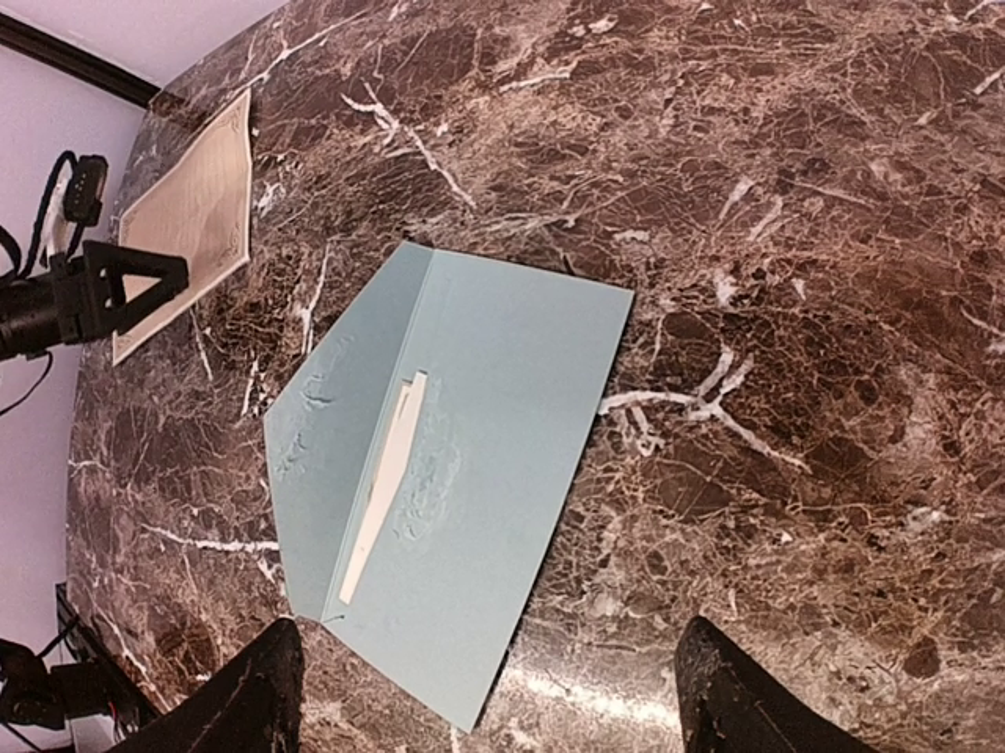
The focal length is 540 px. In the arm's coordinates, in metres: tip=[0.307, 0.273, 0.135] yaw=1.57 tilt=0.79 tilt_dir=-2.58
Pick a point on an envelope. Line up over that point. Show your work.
Envelope: at (427, 432)
Spot straight below the gripper: (640, 559)
Offset right in the picture ~ -0.100 m
Offset up in the picture ~ 0.057 m
Picture right, in the arm's axes = (cos(yaw), sin(yaw)) = (cos(1.57), sin(1.57)) = (0.001, 1.000)
Picture up, in the arm's axes = (-sin(yaw), cos(yaw)) = (-1.000, 0.001)
Move = offset right * picture right + offset up * picture up = -0.100 * (0.001, 1.000) + 0.057 * (-1.000, 0.001) = (-0.057, -0.100) m
New position = tip + move = (0.307, 0.273) + (-0.057, -0.100) = (0.250, 0.173) m
Length of the move = sqrt((-0.057)**2 + (-0.100)**2) = 0.115 m
Already lined up (within 0.02 m)? 0.115 >= 0.02, so no
